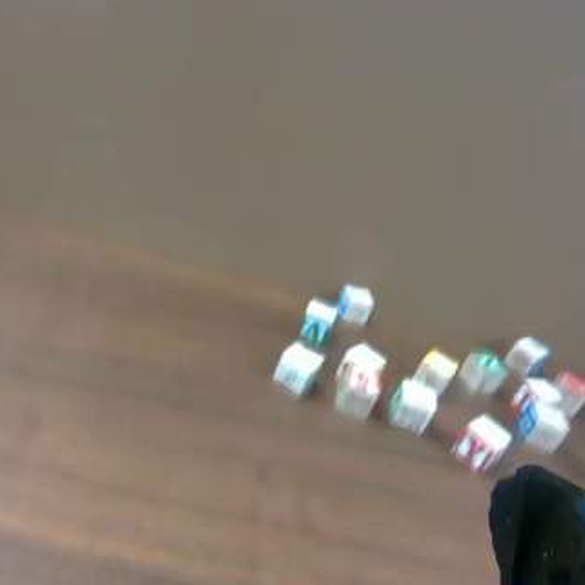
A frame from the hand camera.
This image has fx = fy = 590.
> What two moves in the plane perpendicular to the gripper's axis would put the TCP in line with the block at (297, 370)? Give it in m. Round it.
Aligning the claw with the block at (297, 370) in the end effector's frame takes 0.07 m to the right and 0.22 m down.
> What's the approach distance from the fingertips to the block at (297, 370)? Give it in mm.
The forward distance from the fingertips along the tool axis to the block at (297, 370) is 367 mm.
